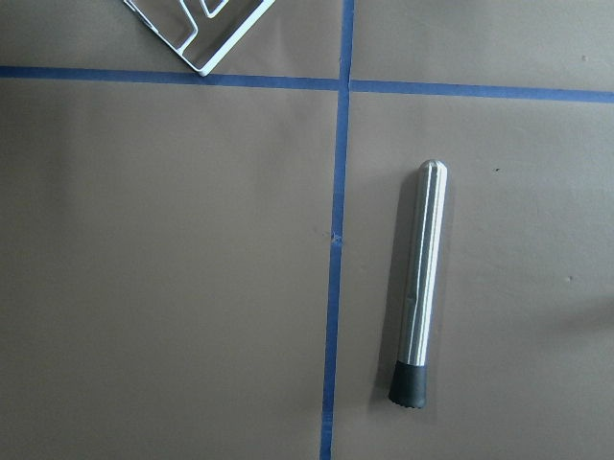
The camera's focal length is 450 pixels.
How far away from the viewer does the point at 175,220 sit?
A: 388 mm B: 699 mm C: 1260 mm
A
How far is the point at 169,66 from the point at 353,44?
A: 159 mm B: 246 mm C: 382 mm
A
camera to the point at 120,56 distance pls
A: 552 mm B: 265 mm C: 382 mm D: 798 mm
C
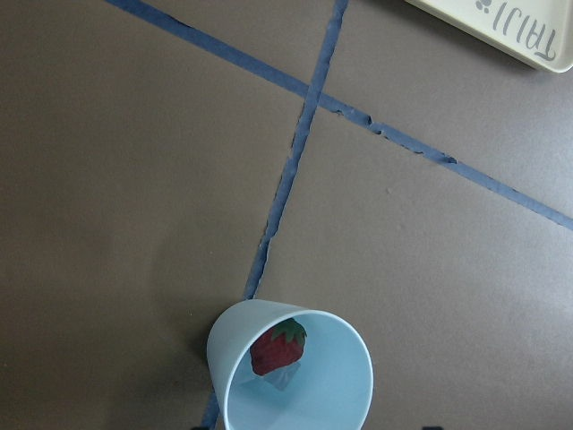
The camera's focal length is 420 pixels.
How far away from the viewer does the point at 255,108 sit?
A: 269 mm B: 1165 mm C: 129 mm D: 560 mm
A
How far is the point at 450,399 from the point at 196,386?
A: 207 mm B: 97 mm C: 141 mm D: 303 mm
A
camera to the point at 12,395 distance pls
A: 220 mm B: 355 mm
A
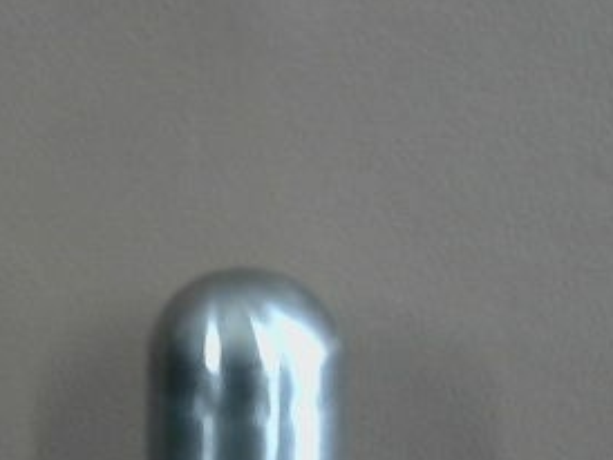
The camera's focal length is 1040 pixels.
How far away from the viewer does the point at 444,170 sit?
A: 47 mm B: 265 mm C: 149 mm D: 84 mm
C
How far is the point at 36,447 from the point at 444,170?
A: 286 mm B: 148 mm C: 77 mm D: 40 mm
C
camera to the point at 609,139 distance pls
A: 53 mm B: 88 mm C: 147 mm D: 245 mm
C
